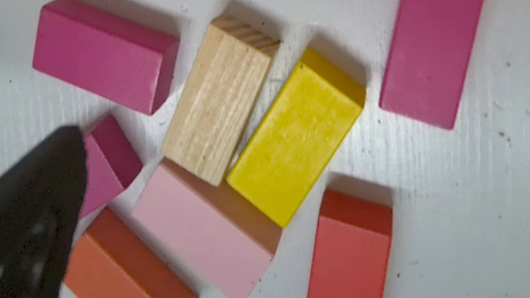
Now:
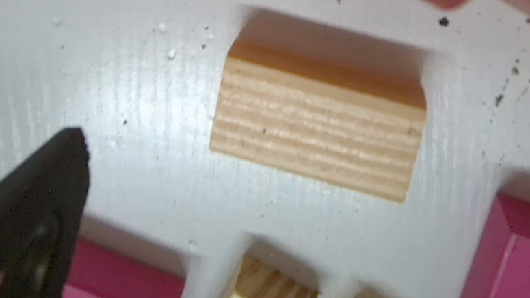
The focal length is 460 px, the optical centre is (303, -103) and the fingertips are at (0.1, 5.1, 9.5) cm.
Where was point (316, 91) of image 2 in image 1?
out of view
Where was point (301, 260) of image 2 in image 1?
[265, 14]
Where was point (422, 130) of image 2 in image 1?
out of view
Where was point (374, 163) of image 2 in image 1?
out of view
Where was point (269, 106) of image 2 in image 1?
out of view
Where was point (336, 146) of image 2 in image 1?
out of view
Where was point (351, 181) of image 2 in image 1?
out of view
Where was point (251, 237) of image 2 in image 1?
out of view
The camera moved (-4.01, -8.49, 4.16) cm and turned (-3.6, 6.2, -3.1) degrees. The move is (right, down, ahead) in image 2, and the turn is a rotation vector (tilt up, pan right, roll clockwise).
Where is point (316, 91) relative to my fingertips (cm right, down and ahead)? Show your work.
In image 1: out of view, so can't triangulate
Estimated depth ≈ 13.9 cm
Right of the camera ≈ 0.4 cm
Down from the camera ≈ 5.5 cm
From the fingertips = (right, down, depth) - fingertips = (0.4, 5.5, 13.9) - (0.1, 5.1, 9.5) = (0.3, 0.4, 4.4) cm
Would the fingertips close on that exact spot? no
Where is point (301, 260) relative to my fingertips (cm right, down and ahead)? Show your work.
In image 1: (265, 14)
Lens distortion: small
With the camera's turn undone = (265, 14) rotated by (3.6, -6.2, 3.1) degrees = (210, -18)
Parallax in y = -18 - 260 = -278 px
Pixels from centre = -18 - (-103) = 85 px
Depth = (focal length · move down - pixels from centre · move ahead) / parallax = (460 · (-8.49) - 85 · 4.16) / (-278) = (-3905.4 - 353.6) / (-278) = -4259 / (-278) = 15.3 cm
Right of the camera ≈ -0.1 cm
Down from the camera ≈ 11.3 cm
From the fingertips = (right, down, depth) - fingertips = (-0.1, 11.3, 15.3) - (0.1, 5.1, 9.5) = (-0.2, 6.2, 5.8) cm
Would the fingertips close on that exact spot? no
